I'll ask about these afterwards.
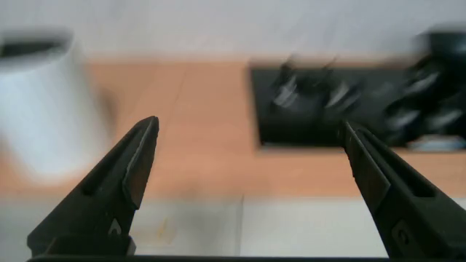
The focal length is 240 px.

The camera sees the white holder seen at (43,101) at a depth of 33.5 cm.
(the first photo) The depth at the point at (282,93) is 61.3 cm.
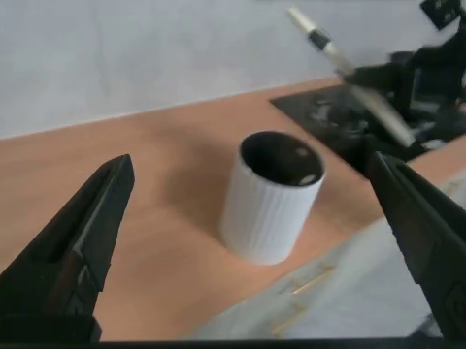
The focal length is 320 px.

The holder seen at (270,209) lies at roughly 48.9 cm from the camera.
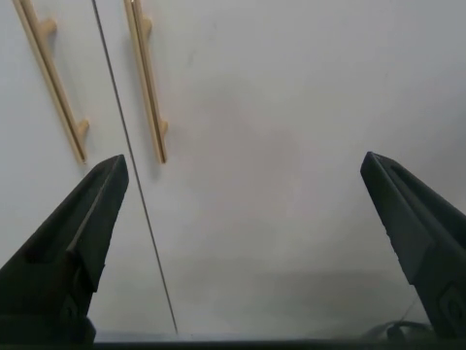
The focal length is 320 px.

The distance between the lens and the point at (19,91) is 27.0 cm.
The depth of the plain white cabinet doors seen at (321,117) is 29.1 cm.
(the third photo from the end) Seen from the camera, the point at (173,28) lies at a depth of 82.6 cm.
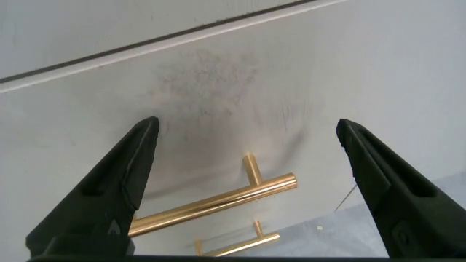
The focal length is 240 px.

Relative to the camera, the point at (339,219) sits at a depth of 61.9 cm.
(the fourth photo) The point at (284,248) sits 59.6 cm from the camera.
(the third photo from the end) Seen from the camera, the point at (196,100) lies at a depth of 100.8 cm.
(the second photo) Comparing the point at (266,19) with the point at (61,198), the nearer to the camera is the point at (61,198).
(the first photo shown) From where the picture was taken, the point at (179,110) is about 55.4 cm away.
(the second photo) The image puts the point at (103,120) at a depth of 81.5 cm.
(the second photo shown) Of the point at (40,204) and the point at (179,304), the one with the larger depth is the point at (40,204).
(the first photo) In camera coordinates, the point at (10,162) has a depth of 41.9 cm.
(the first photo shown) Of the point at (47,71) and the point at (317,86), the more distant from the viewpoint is the point at (317,86).
